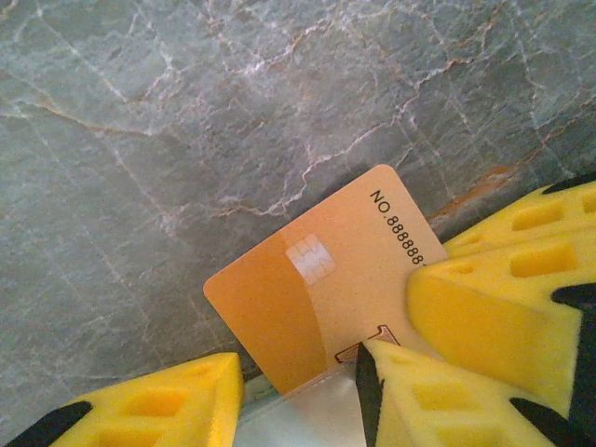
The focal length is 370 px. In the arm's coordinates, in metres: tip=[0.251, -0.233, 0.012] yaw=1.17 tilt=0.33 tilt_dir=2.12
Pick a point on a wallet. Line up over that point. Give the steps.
Wallet: at (298, 420)
Going straight down, the gripper lands at: (298, 359)
Error right in the image ≈ -0.001 m
Error up in the image ≈ -0.017 m
Image right, in the arm's axes = (cos(yaw), sin(yaw)) = (cos(1.17), sin(1.17)) = (0.390, 0.921)
Image up, in the arm's axes = (-sin(yaw), cos(yaw)) = (-0.921, 0.390)
Move = error right × image right + error up × image up = -0.001 × (0.390, 0.921) + (-0.017) × (-0.921, 0.390) = (0.015, -0.008) m
Goal = tip + move = (0.251, -0.233) + (0.015, -0.008) = (0.266, -0.241) m
Distance to move = √(0.015² + (-0.008)²) = 0.017 m
Already lined up (within 0.02 m)? 0.017 < 0.02, so yes
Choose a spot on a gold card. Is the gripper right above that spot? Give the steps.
Gold card: at (317, 280)
Going straight down, the gripper lands at: (298, 359)
Error right in the image ≈ 0.004 m
Error up in the image ≈ 0.021 m
Image right, in the arm's axes = (cos(yaw), sin(yaw)) = (cos(1.17), sin(1.17)) = (0.390, 0.921)
Image up, in the arm's axes = (-sin(yaw), cos(yaw)) = (-0.921, 0.390)
Move = error right × image right + error up × image up = 0.004 × (0.390, 0.921) + 0.021 × (-0.921, 0.390) = (-0.018, 0.012) m
Goal = tip + move = (0.251, -0.233) + (-0.018, 0.012) = (0.233, -0.221) m
Distance to move = √((-0.018)² + 0.012²) = 0.022 m
Lined up (within 0.02 m)? 0.022 ≥ 0.02, so no
